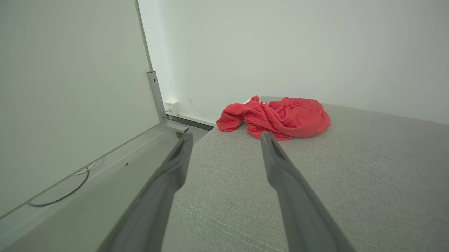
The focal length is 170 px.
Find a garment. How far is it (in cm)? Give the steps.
Position in the image: (290, 117)
Edges: (221, 115), (330, 120)
Apparent size = sqrt((330 - 221)**2 + (120 - 115)**2) = 109 px
Real size ~ 24.3 cm
Depth = focal length * real size / apparent size = 170 * 24.3 / 109 = 37.9 cm
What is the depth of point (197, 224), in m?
0.252
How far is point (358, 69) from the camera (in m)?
0.582
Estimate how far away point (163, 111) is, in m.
1.007
